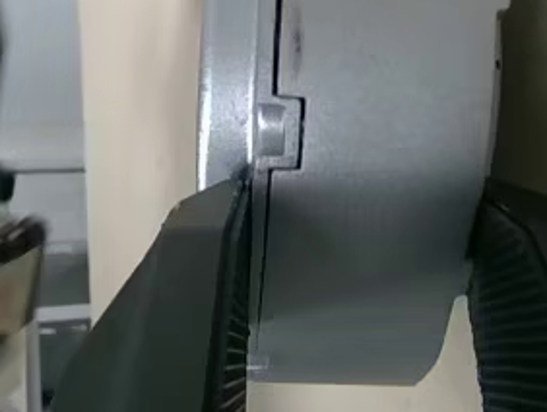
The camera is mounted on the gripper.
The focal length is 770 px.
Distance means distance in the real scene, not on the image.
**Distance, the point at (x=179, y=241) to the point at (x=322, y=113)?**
0.9 inches

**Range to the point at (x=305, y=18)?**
3.3 inches

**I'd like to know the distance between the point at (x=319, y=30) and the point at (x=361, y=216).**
0.8 inches

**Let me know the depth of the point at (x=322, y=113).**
3.3 inches

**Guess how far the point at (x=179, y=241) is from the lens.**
3.0 inches

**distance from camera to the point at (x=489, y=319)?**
3.4 inches

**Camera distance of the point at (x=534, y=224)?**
3.0 inches

